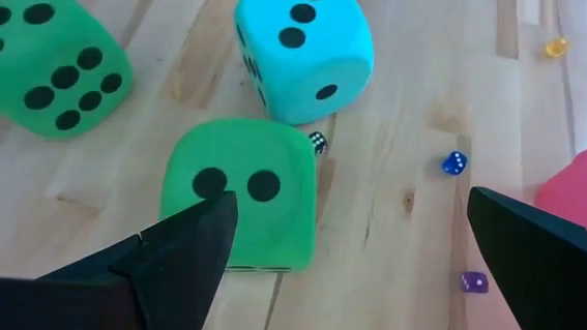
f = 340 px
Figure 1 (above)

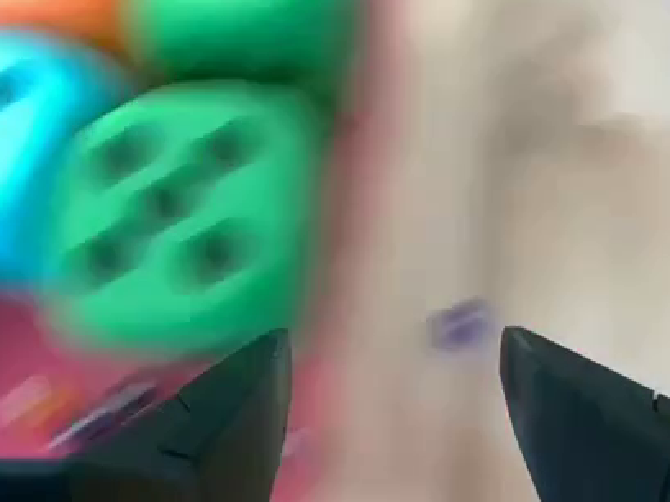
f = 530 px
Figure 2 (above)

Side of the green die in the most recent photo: left.
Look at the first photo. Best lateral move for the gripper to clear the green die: right.
